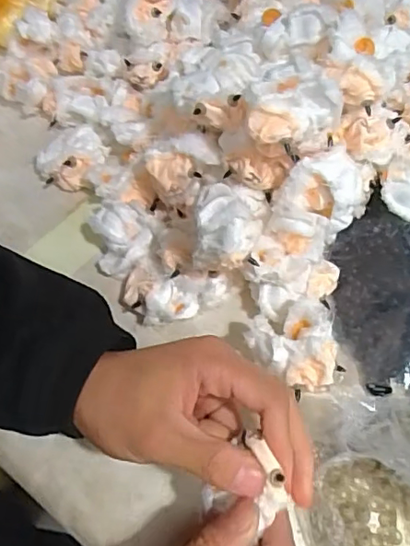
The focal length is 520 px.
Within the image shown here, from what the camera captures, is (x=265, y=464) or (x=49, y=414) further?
(x=49, y=414)

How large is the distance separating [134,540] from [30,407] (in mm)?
100

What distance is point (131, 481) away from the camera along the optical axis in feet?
1.151

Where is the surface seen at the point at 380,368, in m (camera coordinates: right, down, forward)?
(0.123, 0.065, 0.373)

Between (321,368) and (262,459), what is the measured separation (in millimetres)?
81

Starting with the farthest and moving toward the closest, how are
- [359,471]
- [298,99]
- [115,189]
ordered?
[115,189], [359,471], [298,99]

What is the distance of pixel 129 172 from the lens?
0.417 m

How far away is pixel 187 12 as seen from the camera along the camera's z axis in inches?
17.22

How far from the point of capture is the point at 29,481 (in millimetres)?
359

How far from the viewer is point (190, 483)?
1.157 ft

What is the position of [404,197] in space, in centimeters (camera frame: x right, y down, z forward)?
(14.8, -5.6, 37.4)

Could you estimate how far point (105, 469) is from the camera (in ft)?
1.164

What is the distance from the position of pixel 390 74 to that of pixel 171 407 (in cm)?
25.6

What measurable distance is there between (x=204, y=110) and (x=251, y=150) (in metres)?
0.045

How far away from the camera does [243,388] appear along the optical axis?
0.292 metres

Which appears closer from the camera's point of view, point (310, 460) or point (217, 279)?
point (310, 460)

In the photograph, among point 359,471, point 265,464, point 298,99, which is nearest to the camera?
point 265,464

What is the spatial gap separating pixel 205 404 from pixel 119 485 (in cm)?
7.9

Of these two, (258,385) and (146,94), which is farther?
(146,94)

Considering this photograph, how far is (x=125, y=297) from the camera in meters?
0.384

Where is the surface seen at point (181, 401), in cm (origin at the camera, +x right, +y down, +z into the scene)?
(-1.2, 6.6, 29.0)

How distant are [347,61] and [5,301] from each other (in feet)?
0.907

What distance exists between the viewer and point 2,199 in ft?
1.436
